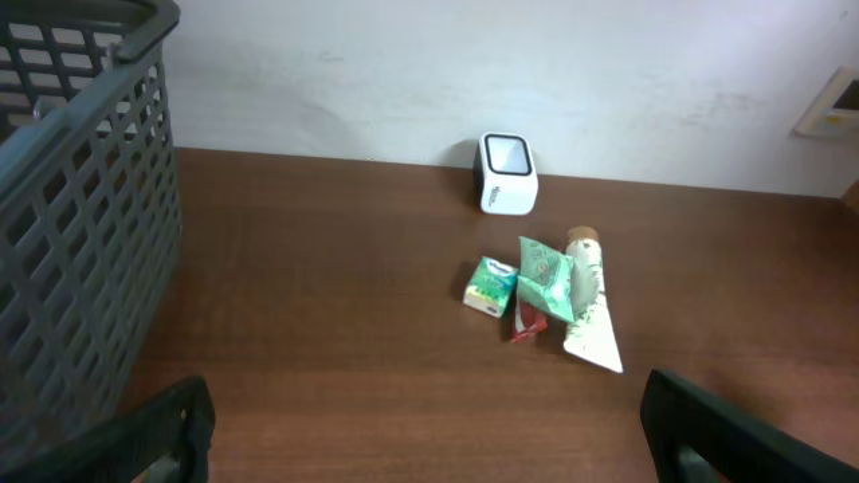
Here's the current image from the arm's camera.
Input: Between the small green-and-white box and the white barcode scanner, which is nearer the lens? Tell me briefly.
Output: The small green-and-white box.
Input: How wide is the small green-and-white box from the gripper's point of view (millimetres)? Tell me briefly.
Output: Around 55 millimetres across.
Input: Checking: how far is the teal packet from my camera right now (millimetres)? Answer in a sentence.
Output: I'd say 524 millimetres.
